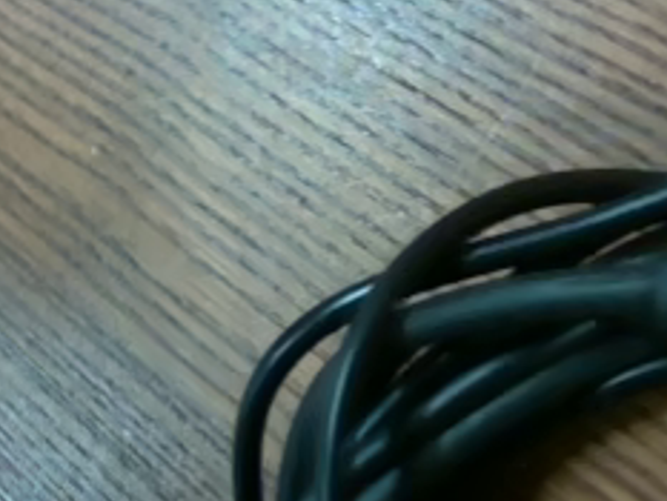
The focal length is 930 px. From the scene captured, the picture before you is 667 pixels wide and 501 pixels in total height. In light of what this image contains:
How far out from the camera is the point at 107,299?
12.9 cm

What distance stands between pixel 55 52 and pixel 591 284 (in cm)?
9.0

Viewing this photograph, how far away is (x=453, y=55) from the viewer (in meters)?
0.110

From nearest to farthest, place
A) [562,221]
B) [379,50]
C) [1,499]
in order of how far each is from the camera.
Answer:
[562,221], [379,50], [1,499]

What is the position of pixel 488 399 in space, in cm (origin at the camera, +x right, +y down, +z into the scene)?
(1.5, 1.4, 9.0)

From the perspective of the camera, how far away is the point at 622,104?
102 mm

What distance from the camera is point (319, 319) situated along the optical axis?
102 mm

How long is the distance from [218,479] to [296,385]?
0.018m

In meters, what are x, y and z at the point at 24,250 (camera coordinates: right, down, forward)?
(-0.046, 0.000, 0.136)

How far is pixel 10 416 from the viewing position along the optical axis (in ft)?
0.443

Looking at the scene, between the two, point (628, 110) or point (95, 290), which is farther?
point (95, 290)

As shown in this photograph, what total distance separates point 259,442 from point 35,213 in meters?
0.052

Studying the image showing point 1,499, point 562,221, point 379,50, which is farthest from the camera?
point 1,499

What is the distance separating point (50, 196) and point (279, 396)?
0.048 meters

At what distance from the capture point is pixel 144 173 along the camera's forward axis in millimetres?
128

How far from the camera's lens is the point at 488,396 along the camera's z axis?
90 millimetres

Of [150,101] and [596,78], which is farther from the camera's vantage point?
[150,101]

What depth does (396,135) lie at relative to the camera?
0.112 meters

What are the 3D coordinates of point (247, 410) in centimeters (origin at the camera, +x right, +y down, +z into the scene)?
(-1.0, 1.8, 10.6)

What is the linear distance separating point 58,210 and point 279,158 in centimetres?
3.6

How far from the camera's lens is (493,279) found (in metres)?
0.093

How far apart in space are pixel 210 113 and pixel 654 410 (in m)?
0.066
